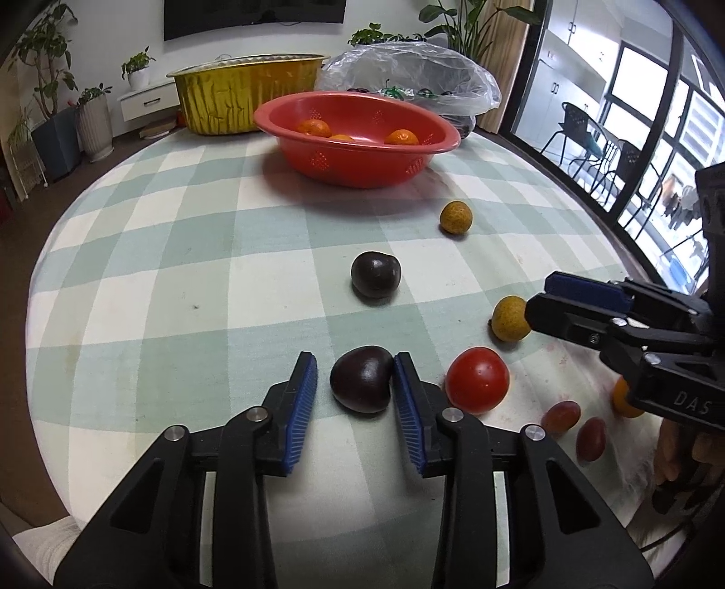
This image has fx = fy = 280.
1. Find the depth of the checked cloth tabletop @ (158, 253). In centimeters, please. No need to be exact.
16 centimeters.
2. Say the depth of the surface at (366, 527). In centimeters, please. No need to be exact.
It's roughly 8 centimeters from the lens.
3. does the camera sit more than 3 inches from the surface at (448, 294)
yes
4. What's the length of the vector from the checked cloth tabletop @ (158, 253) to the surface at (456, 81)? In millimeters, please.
Roughly 477 millimeters.
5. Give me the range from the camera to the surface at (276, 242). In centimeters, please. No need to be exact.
Close to 18 centimeters.
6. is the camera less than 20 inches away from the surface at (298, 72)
yes
